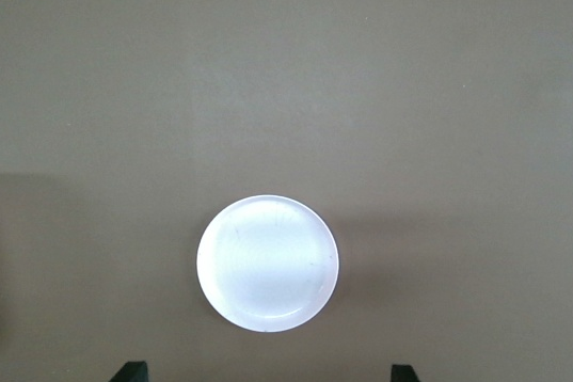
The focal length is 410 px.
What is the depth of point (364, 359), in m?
0.58
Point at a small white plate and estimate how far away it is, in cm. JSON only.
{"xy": [267, 254], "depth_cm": 55.3}
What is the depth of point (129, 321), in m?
0.57
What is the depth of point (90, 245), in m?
0.55
